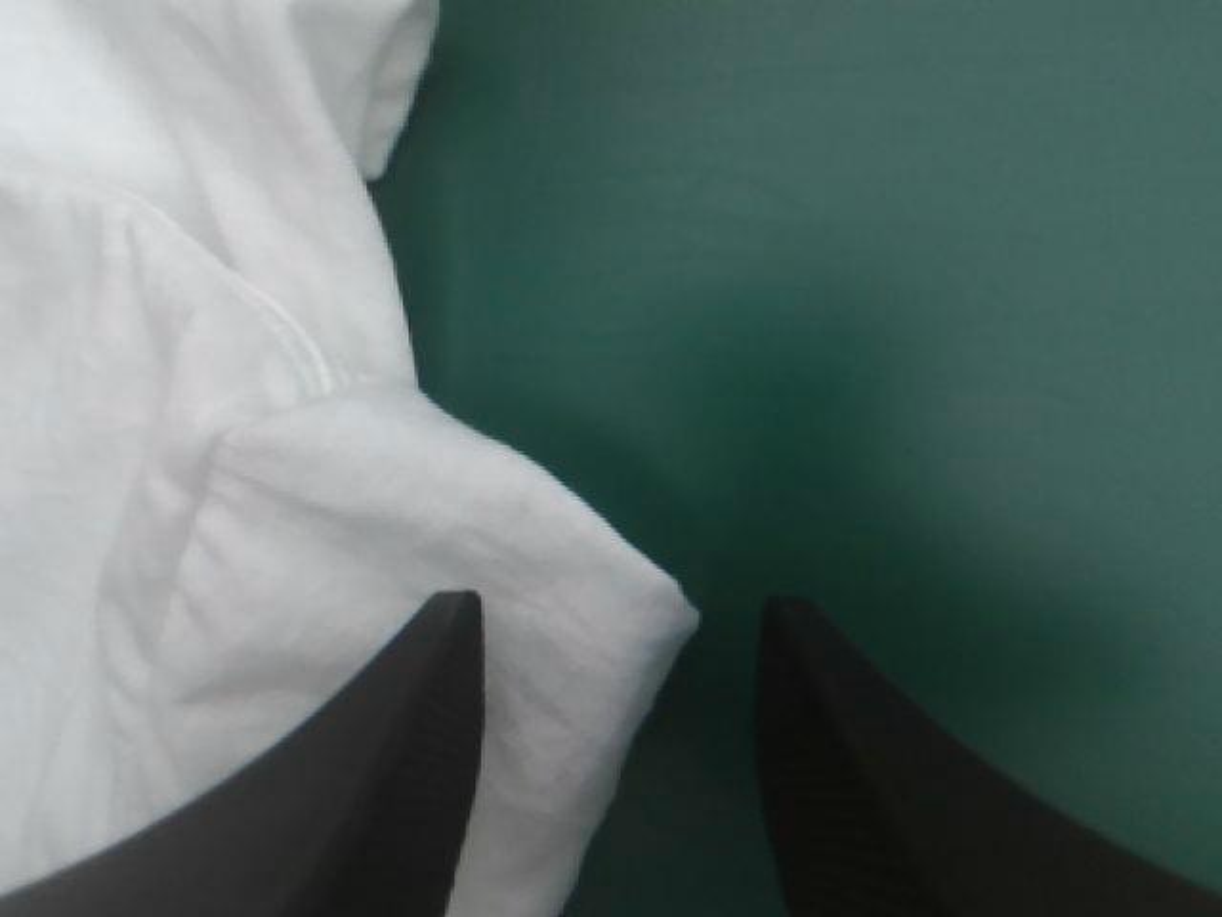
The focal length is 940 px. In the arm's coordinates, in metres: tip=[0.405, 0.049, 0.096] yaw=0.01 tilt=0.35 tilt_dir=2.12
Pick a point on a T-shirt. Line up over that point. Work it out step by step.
T-shirt: at (382, 535)
Going straight down, the gripper lands at: (619, 662)
Offset right in the picture ≈ -0.032 m
Offset up in the picture ≈ 0.015 m
Picture right, in the arm's axes = (cos(yaw), sin(yaw)) = (cos(0.01), sin(0.01)) = (1.000, 0.010)
Picture up, in the arm's axes = (-sin(yaw), cos(yaw)) = (-0.010, 1.000)
Move = offset right × picture right + offset up × picture up = -0.032 × (1.000, 0.010) + 0.015 × (-0.010, 1.000) = (-0.032, 0.015) m
Goal = tip + move = (0.405, 0.049) + (-0.032, 0.015) = (0.373, 0.064) m
Distance to move = √((-0.032)² + 0.015²) = 0.035 m
Already lined up (within 0.02 m)? 0.035 ≥ 0.02, so no
